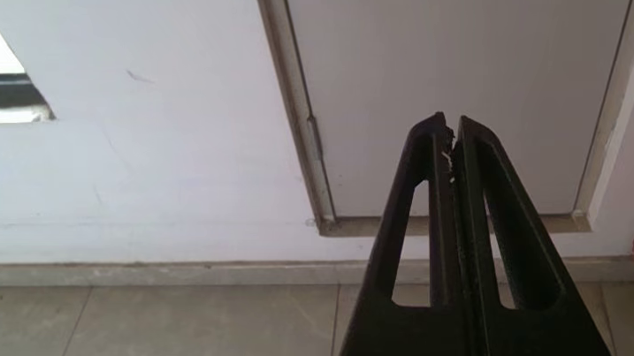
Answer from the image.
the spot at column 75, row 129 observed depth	1.070 m.
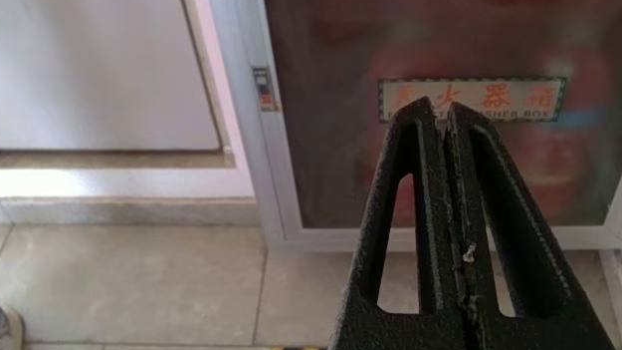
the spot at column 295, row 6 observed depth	0.865 m.
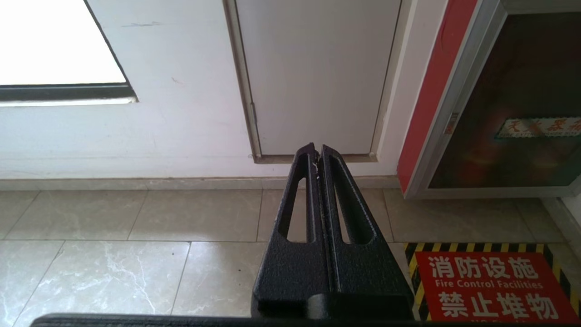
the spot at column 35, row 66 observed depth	1.130 m.
